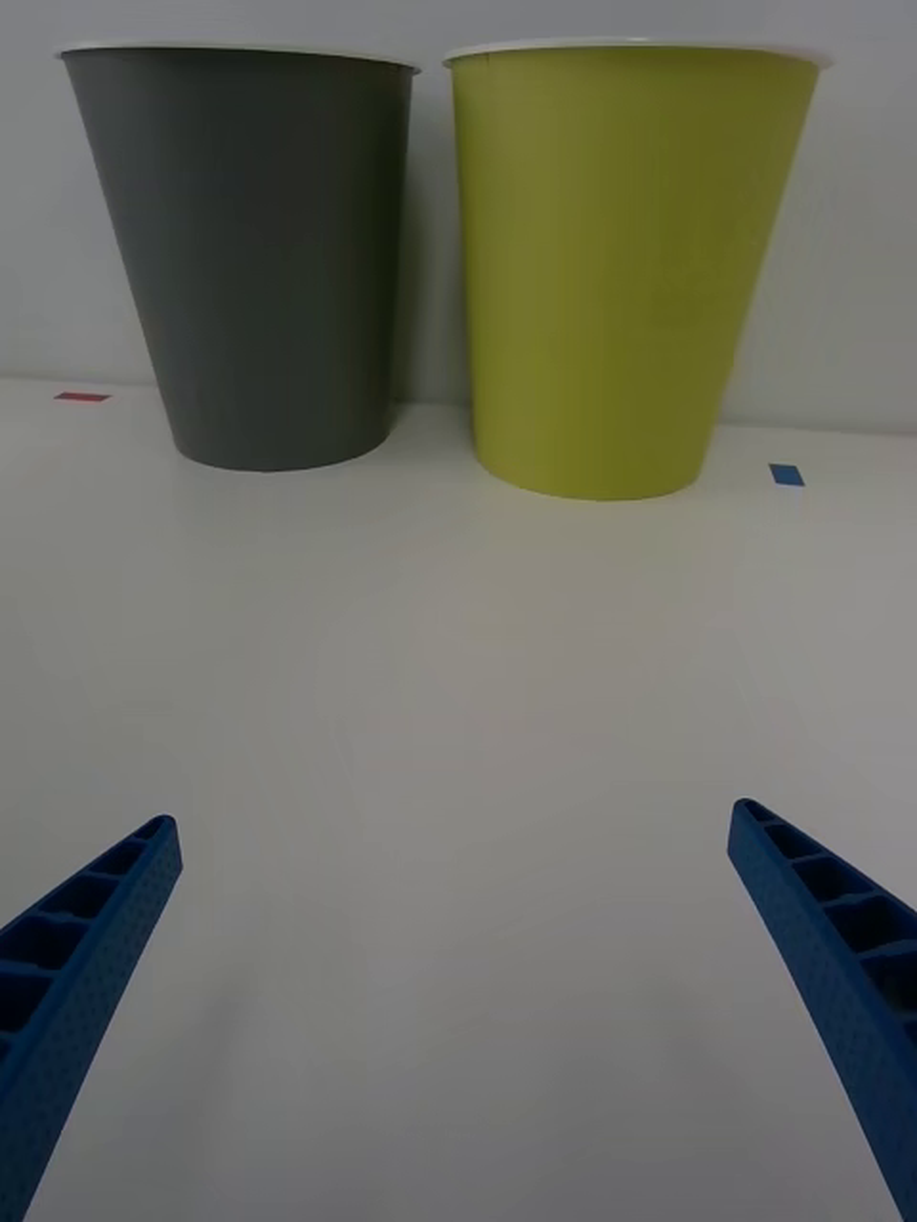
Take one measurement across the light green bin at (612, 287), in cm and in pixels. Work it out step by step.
Real size ≈ 23.2 cm
Opposite edges: (633, 44), (633, 499)
Size in the image = 499 - 44 = 455 px
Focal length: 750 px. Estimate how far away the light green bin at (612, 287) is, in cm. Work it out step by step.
Distance = focal length · real size / size in the image = 750 · 23.2 / 455 = 38.2 cm
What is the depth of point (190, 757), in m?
0.274
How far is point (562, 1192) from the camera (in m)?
0.163
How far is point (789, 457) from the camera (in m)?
0.540
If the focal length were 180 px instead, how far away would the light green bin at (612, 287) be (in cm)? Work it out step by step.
Distance = focal length · real size / size in the image = 180 · 23.2 / 455 = 9.2 cm
